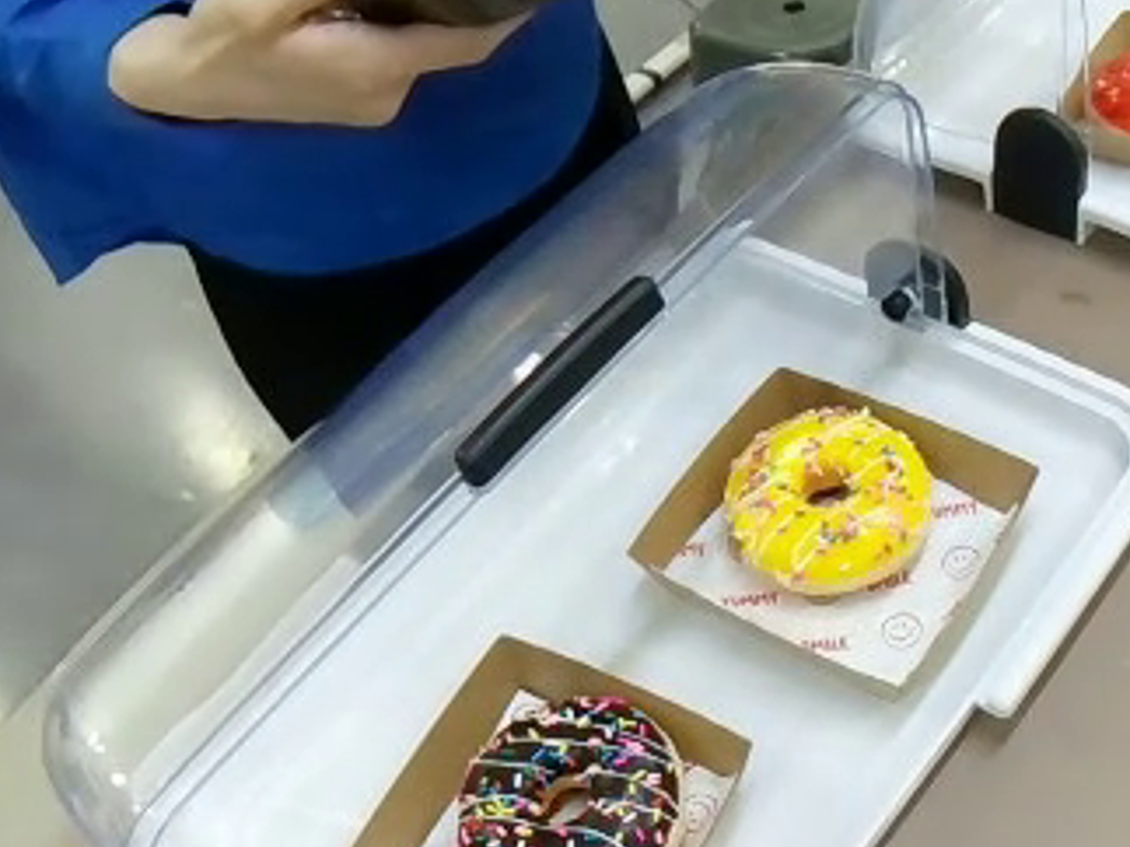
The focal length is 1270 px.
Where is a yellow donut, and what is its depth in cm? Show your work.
Pixel: (823, 491)
Edge pixels: (725, 502), (928, 502)
Size in the image = 928 − 725 = 203 px
Real size ≈ 9.1 cm
Depth = focal length × real size ÷ size in the image = 1270 × 9.1 ÷ 203 = 56.9 cm
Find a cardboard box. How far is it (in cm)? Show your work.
Pixel: (963, 463)
Edge pixels: (701, 453), (977, 588)
Size in the image = √((977 − 701)² + (588 − 453)²) = 307 px
Real size ≈ 14.2 cm
Depth = focal length × real size ÷ size in the image = 1270 × 14.2 ÷ 307 = 58.7 cm
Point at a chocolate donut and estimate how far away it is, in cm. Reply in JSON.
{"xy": [568, 813], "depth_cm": 49.2}
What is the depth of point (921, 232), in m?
0.567
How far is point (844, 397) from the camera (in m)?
0.602
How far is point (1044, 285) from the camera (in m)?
0.661
